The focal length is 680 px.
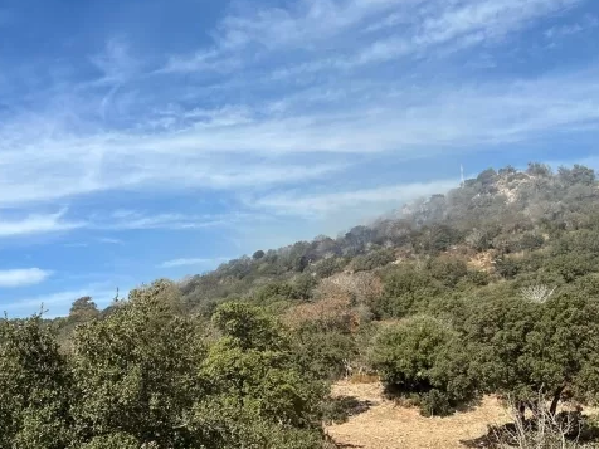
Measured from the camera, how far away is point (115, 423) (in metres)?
7.51

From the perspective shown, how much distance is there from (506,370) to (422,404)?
386 inches

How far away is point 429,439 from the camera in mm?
27658

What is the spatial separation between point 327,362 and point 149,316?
3390 centimetres

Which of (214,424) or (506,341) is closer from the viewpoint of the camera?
(214,424)

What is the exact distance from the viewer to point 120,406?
7.49 metres

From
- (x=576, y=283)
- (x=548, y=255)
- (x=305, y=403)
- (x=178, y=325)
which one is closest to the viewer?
(x=178, y=325)

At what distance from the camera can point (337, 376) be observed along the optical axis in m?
42.6

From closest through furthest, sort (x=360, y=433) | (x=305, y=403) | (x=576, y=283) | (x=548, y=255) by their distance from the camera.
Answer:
(x=305, y=403) < (x=360, y=433) < (x=576, y=283) < (x=548, y=255)

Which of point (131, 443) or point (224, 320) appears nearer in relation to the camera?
point (131, 443)

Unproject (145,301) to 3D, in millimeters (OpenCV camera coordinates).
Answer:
(-1928, 966, 8280)

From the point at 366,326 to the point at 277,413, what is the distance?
106ft

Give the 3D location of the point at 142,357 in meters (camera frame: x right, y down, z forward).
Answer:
(-1.86, 1.59, 7.82)

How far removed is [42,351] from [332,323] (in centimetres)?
4786

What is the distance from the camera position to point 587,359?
23.4 metres

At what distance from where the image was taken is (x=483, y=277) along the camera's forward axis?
2724 inches

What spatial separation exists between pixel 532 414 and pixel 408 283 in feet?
127

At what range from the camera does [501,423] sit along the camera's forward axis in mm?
29363

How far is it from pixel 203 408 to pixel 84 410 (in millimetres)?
1411

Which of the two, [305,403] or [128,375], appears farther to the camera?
[305,403]

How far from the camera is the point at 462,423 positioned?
30565 millimetres

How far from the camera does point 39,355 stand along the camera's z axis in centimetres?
785

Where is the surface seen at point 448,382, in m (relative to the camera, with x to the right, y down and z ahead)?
(5.86, 6.36, 27.35)
